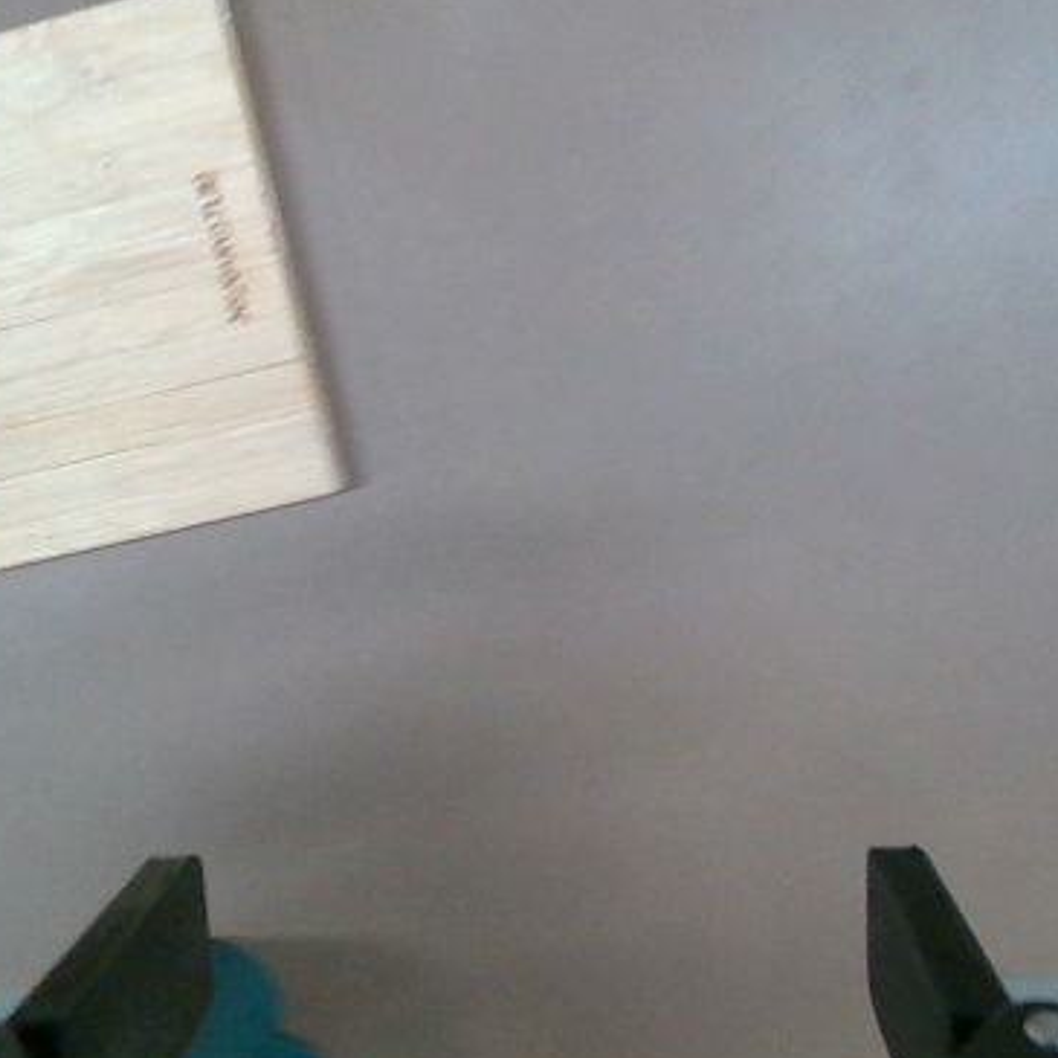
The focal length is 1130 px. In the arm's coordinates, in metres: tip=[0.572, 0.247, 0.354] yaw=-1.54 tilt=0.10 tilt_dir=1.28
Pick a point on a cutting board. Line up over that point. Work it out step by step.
Cutting board: at (97, 331)
Where the gripper would land: (657, 517)
Offset right in the image ≈ -0.254 m
Offset up in the image ≈ 0.088 m
Image right, in the arm's axes = (cos(yaw), sin(yaw)) = (cos(-1.54), sin(-1.54)) = (0.031, -1.000)
Image up, in the arm's axes = (-sin(yaw), cos(yaw)) = (1.000, 0.031)
Move = offset right × image right + offset up × image up = -0.254 × (0.031, -1.000) + 0.088 × (1.000, 0.031) = (0.080, 0.257) m
Target = tip + move = (0.572, 0.247) + (0.080, 0.257) = (0.652, 0.504) m
Length of the move = √(0.080² + 0.257²) = 0.269 m
Lined up before the move (within 0.02 m)? 0.269 ≥ 0.02, so no
